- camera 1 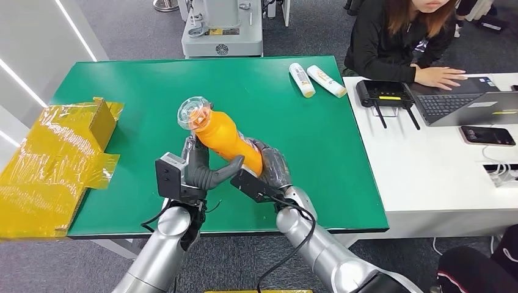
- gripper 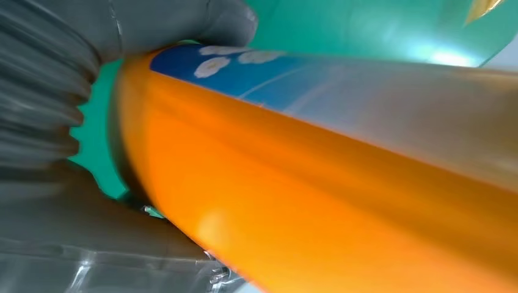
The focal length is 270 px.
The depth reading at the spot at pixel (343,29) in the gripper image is 349 mm.
